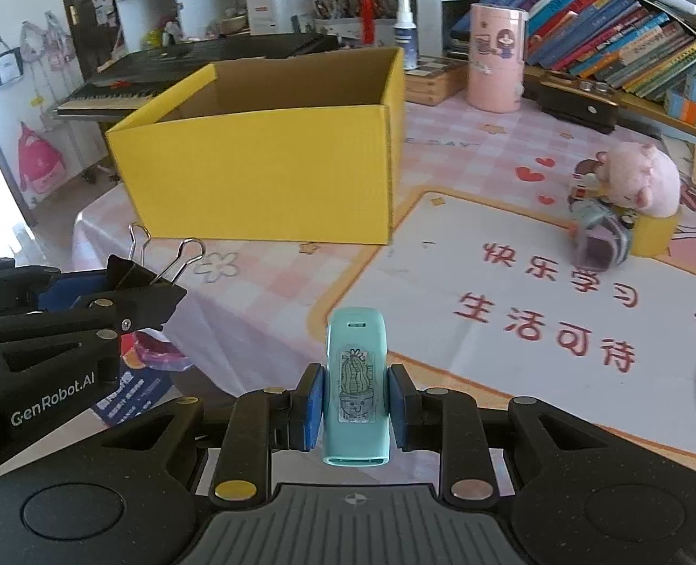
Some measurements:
the pink plush pig at [637, 179] camera distance (cm) = 24.1
farther from lens, the box at [271, 157] or the clip at [147, 273] = box
farther from camera (the black case at [578, 101] vs the teal correction-tape dispenser at [357, 383]) = black case
camera-nearest of the spot at pixel [683, 340] and the pink cylinder tin at [497, 61] = spot at pixel [683, 340]
the spot at pixel [397, 422] z-depth (cm) = 10.5
farther target (the printed mat at [529, 308], the keyboard piano at [153, 77]) = keyboard piano
distance from camera to the spot at pixel [631, 124] (cm) = 52.5
